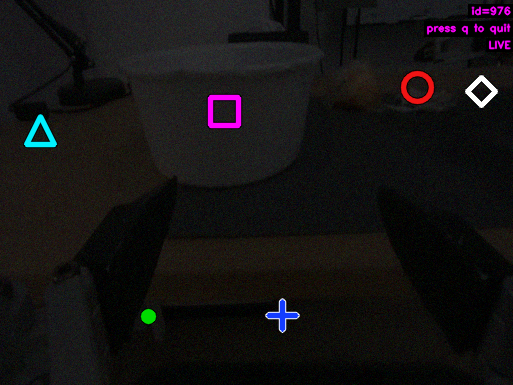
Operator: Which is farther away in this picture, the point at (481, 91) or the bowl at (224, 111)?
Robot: point at (481, 91)
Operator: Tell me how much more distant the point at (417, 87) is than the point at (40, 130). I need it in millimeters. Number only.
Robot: 106
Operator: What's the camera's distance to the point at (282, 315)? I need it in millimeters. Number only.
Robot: 1159
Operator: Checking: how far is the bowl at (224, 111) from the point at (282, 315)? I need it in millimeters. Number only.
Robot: 1045
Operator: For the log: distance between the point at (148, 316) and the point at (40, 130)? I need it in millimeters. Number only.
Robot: 849
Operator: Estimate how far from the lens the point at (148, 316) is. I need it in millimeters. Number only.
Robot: 1145
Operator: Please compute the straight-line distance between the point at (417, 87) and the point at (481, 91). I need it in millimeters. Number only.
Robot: 113
